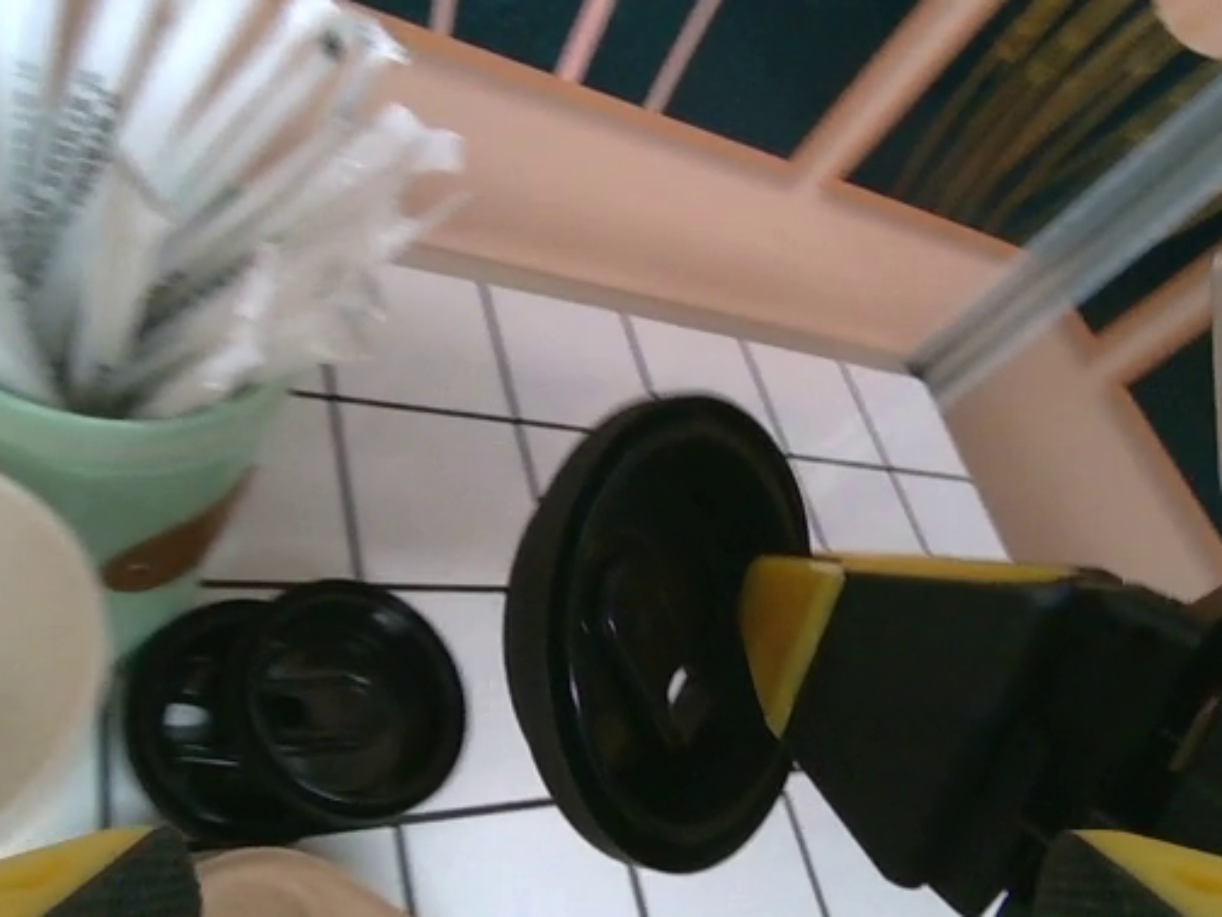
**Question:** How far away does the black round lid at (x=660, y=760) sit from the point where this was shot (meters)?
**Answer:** 0.193

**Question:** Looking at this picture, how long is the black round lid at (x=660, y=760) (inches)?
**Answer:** 3.3

